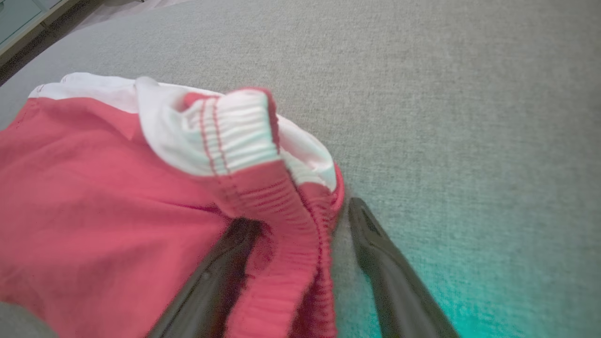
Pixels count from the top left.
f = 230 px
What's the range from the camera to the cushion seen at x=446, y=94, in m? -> approximately 0.111 metres
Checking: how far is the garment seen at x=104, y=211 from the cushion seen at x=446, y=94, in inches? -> approximately 6.4 inches
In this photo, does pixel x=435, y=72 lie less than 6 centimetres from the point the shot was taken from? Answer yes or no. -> no
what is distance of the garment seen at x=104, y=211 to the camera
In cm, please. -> approximately 9.4 centimetres
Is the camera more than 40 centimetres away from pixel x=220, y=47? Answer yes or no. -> no
